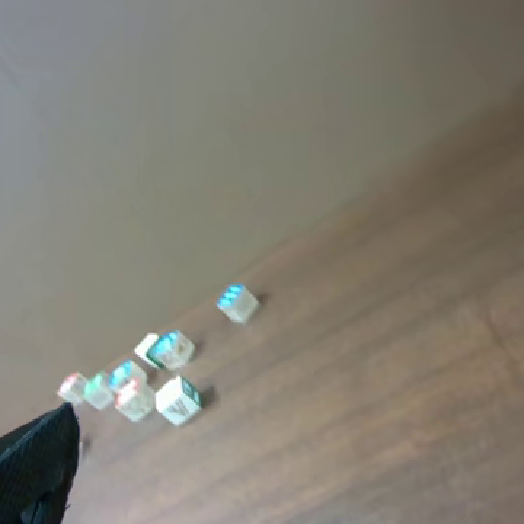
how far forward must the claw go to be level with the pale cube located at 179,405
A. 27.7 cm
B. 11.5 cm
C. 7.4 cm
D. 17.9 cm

A

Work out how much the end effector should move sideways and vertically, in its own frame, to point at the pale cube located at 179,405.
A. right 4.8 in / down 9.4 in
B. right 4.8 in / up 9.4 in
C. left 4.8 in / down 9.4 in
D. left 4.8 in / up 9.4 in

C

